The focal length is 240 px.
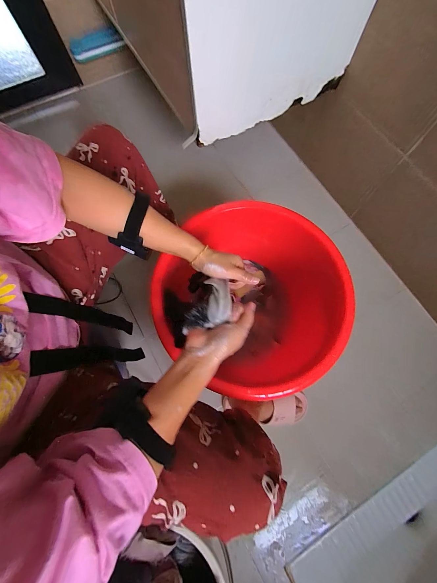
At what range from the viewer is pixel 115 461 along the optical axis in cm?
24.5

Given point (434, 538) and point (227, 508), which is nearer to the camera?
point (227, 508)

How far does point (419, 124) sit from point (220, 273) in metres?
0.65

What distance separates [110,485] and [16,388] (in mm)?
137

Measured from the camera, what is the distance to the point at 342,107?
0.71m

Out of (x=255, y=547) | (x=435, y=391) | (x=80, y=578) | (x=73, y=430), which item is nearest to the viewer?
(x=80, y=578)

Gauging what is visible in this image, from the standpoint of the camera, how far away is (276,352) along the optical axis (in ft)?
2.00

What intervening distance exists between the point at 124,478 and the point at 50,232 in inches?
11.13

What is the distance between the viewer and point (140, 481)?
243 mm

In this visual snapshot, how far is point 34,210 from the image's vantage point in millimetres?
248

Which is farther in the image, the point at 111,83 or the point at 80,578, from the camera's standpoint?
the point at 111,83

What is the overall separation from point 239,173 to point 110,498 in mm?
1171

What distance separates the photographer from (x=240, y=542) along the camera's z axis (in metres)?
0.62

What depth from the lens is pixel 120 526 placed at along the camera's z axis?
0.23 m

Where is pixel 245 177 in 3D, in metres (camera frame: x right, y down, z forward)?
(0.128, -0.530, 1.096)

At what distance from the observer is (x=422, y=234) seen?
27.17 inches

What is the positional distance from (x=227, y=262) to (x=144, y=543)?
50.1 cm

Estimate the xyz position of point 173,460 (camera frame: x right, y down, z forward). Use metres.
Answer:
(-0.054, 0.204, 0.285)

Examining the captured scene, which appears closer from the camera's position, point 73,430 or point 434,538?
point 73,430

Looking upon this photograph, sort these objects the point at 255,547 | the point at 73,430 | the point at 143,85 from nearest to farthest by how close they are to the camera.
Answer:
the point at 73,430, the point at 255,547, the point at 143,85

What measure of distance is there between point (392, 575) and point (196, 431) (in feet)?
2.98

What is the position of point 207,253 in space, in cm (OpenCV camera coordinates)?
(-1.8, -6.1, 38.3)

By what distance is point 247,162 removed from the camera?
1.05 meters
